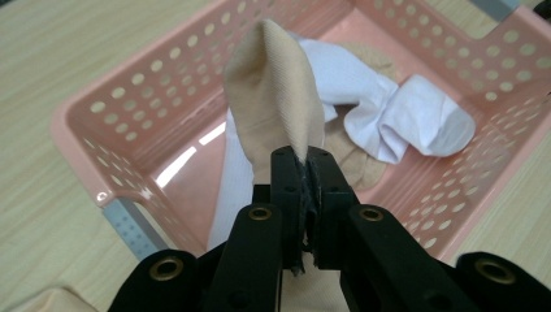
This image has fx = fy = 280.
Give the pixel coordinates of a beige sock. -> (276,103)
